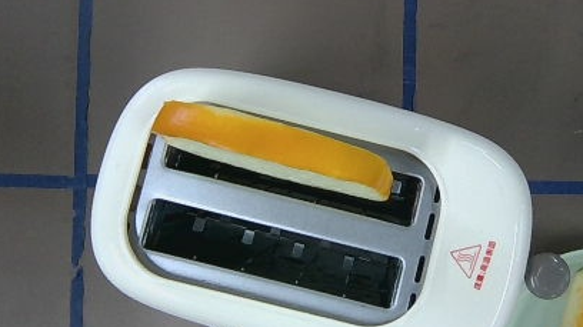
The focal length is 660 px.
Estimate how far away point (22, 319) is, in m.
0.498
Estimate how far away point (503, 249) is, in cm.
32.9
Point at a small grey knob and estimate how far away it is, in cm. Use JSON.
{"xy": [546, 279], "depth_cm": 35.0}
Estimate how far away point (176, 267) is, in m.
0.336
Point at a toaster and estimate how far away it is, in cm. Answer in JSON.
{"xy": [406, 282], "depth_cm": 33.2}
